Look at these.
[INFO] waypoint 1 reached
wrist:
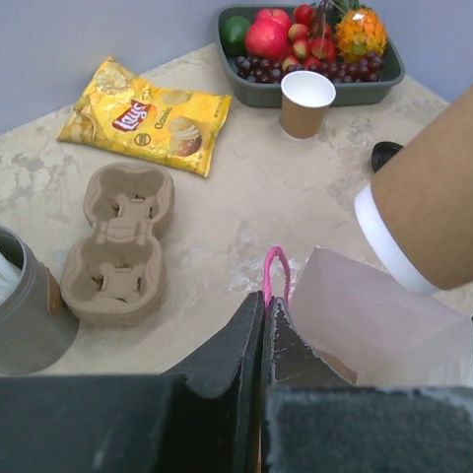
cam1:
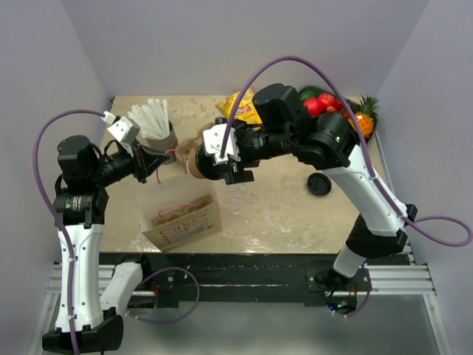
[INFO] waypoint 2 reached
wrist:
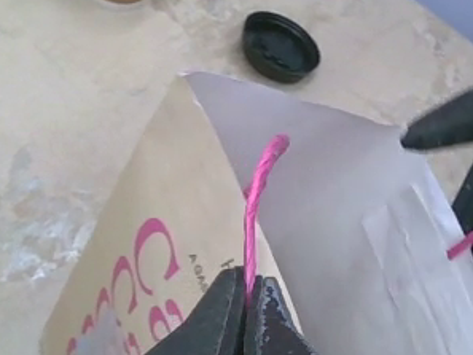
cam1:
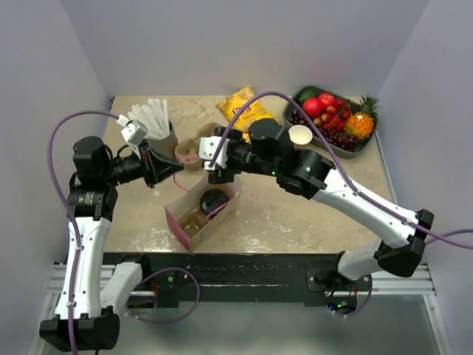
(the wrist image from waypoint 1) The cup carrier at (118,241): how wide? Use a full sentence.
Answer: The cup carrier at (118,241) measures 95 millimetres across.
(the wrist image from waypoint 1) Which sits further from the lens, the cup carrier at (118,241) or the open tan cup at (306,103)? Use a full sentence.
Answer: Out of the open tan cup at (306,103) and the cup carrier at (118,241), the one further from the camera is the open tan cup.
